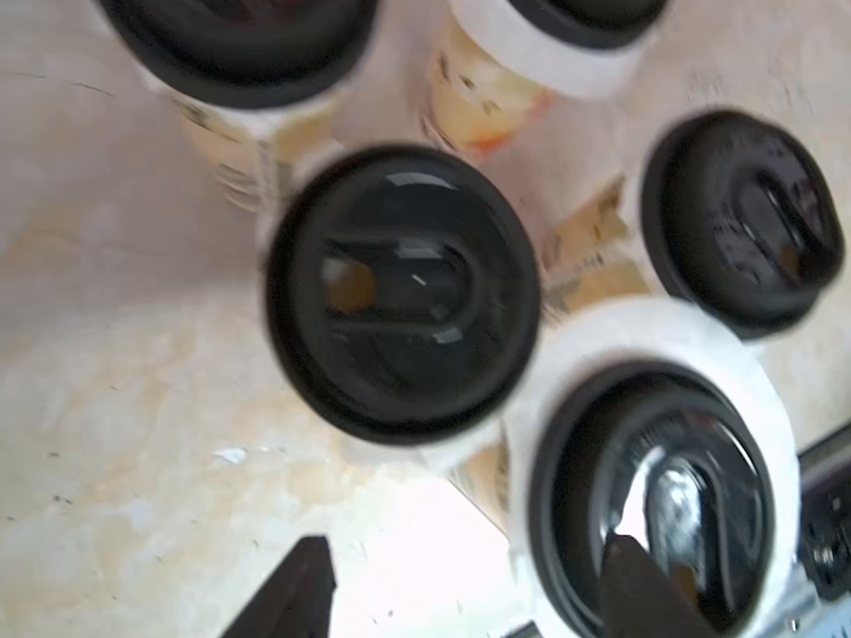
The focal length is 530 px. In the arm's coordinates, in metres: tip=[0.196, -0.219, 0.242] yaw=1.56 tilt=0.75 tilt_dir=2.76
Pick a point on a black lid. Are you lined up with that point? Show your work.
Black lid: pixel (401, 276)
Going straight down, the gripper lands at: (335, 445)
Offset right in the picture ≈ -0.003 m
Offset up in the picture ≈ 0.059 m
Picture right, in the arm's axes = (cos(yaw), sin(yaw)) = (cos(1.56), sin(1.56)) = (0.011, 1.000)
Picture up, in the arm's axes = (-sin(yaw), cos(yaw)) = (-1.000, 0.011)
Move = offset right × picture right + offset up × picture up = -0.003 × (0.011, 1.000) + 0.059 × (-1.000, 0.011) = (-0.059, -0.002) m
Target = tip + move = (0.196, -0.219) + (-0.059, -0.002) = (0.137, -0.221) m
Distance to move = √((-0.059)² + (-0.002)²) = 0.059 m
Lined up (within 0.02 m)? 0.059 ≥ 0.02, so no
